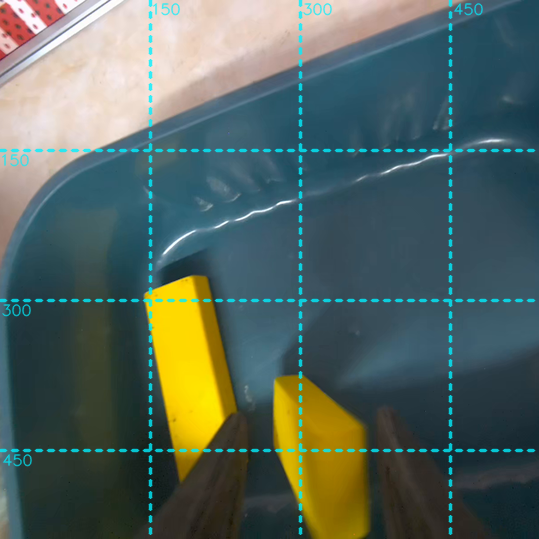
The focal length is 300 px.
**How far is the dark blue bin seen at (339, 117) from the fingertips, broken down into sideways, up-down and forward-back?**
0.011 metres to the right / 0.083 metres up / 0.065 metres forward.

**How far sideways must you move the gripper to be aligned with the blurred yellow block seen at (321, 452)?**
0.003 metres to the right.

